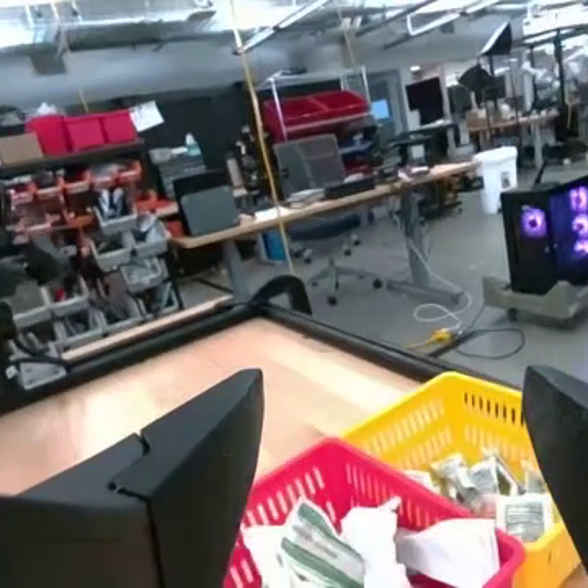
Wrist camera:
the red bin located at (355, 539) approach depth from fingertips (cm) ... 11.6
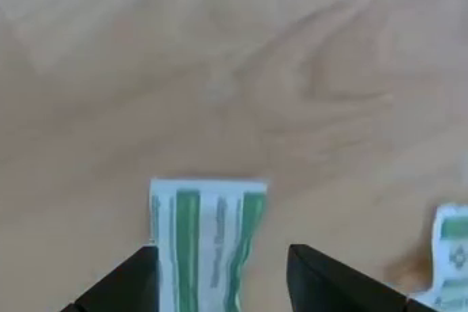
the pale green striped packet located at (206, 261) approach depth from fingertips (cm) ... 2.5
